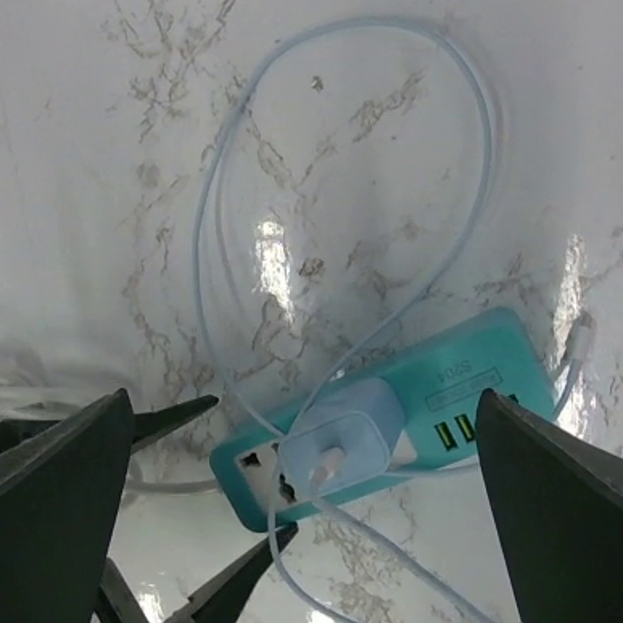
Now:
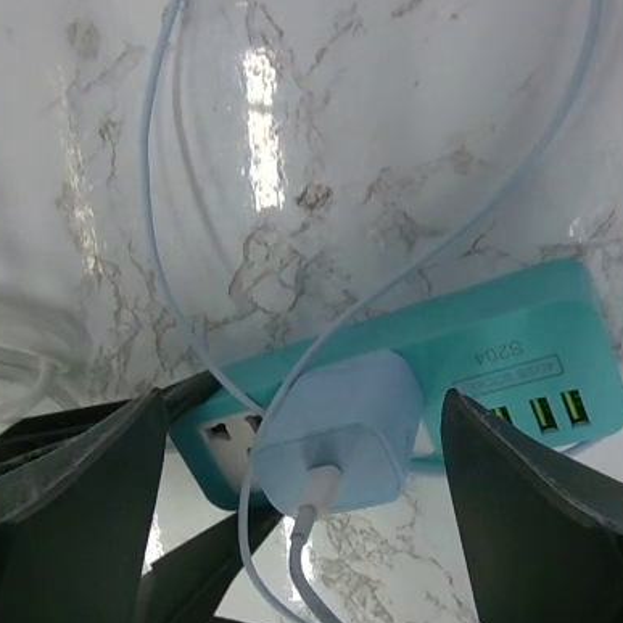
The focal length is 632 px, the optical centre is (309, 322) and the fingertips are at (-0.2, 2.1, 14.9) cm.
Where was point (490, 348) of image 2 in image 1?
[448, 368]
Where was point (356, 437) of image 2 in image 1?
[355, 424]
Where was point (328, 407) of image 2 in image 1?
[333, 410]
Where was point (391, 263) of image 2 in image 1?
[371, 310]
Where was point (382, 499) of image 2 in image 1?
[378, 475]
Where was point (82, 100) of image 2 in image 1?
[145, 216]
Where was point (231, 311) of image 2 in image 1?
[254, 362]
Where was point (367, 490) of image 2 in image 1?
[366, 464]
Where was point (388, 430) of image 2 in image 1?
[379, 423]
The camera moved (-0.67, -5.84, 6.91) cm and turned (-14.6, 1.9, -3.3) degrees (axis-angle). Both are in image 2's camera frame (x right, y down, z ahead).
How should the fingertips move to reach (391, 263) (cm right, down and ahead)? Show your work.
Same point in image 1: (371, 310)
Lens distortion: small
Without the rotation = (371, 310) rotated by (14.6, -1.9, 3.3) degrees = (357, 148)
Disparity in y = 148 − 263 = -115 px
Pixels from centre = 148 − 322 = -174 px
Depth = (focal length × move down − pixels from centre × move ahead) ÷ disparity = (632 × (-5.84) − (-174) × 6.91) ÷ (-115) = (-3690.88 − (-1202.34)) ÷ (-115) = -2488.54 ÷ (-115) = 21.6 cm
Right of the camera = (x − centre x) × depth ÷ focal length = (391 − 309) × 21.6 ÷ 632 = 2.8 cm
Down from the camera = (y − centre y) × depth ÷ focal length = (263 − 322) × 21.6 ÷ 632 = -2.0 cm
Offset = (right, down, depth) − fingertips = (2.8, -2.0, 21.6) − (-0.2, 2.1, 14.9) = (3.0, -4.1, 6.7) cm
Between the fingers? no
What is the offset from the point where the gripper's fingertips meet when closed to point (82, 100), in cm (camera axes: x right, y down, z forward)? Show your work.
Same point in image 1: (145, 216)
Lens distortion: small
Without the rotation = (145, 216) rotated by (14.6, -1.9, 3.3) degrees = (120, 26)
Disparity in y = 26 − 100 = -74 px
Pixels from centre = 26 − 322 = -296 px
Depth = (focal length × move down − pixels from centre × move ahead) ÷ disparity = (632 × (-5.84) − (-296) × 6.91) ÷ (-74) = (-3690.88 − (-2045.36)) ÷ (-74) = -1645.52 ÷ (-74) = 22.2 cm
Right of the camera = (x − centre x) × depth ÷ focal length = (82 − 309) × 22.2 ÷ 632 = -8.0 cm
Down from the camera = (y − centre y) × depth ÷ focal length = (100 − 322) × 22.2 ÷ 632 = -7.8 cm
Offset = (right, down, depth) − fingertips = (-8.0, -7.8, 22.2) − (-0.2, 2.1, 14.9) = (-7.8, -9.9, 7.3) cm
Between the fingers? no
